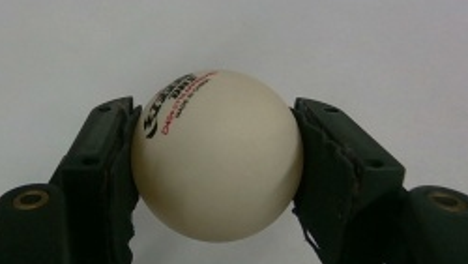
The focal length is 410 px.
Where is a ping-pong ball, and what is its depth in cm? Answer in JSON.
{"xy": [216, 139], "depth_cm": 7.4}
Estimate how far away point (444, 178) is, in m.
0.179
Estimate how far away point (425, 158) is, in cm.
18.2
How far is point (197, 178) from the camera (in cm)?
7.4
